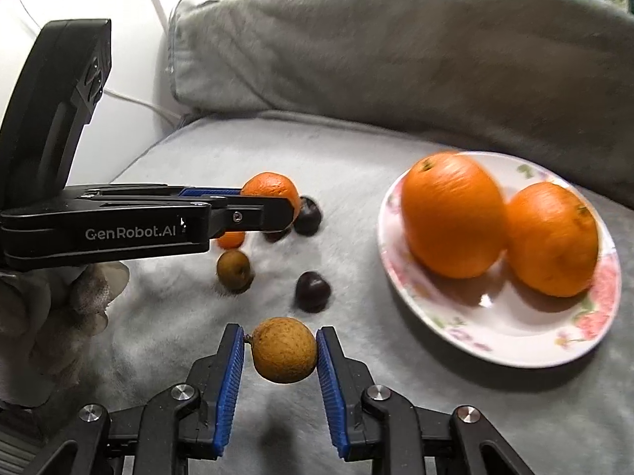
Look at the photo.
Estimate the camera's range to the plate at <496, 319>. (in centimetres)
I'd estimate 14.2 centimetres.
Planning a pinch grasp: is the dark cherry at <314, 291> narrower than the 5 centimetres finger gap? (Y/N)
Y
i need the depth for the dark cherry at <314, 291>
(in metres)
I'd estimate 0.182 metres.
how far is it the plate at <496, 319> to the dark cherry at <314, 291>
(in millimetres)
About 114 millimetres.
